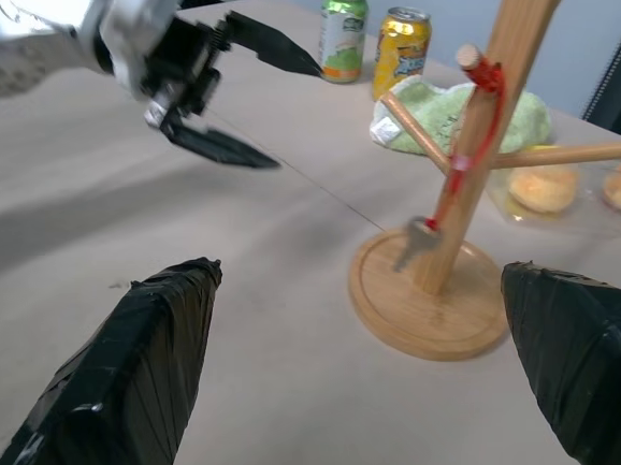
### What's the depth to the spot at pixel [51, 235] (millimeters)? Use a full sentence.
The spot at pixel [51, 235] appears at a camera distance of 347 mm.

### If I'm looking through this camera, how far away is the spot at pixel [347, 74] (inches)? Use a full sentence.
Looking through the camera, the spot at pixel [347, 74] is about 23.1 in away.

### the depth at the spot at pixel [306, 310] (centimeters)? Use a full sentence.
From where the picture was taken, the spot at pixel [306, 310] is about 30.8 cm away.

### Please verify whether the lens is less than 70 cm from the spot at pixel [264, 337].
yes

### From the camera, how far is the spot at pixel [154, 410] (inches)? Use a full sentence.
The spot at pixel [154, 410] sits 2.6 in from the camera.

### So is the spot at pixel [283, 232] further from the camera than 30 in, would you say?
no

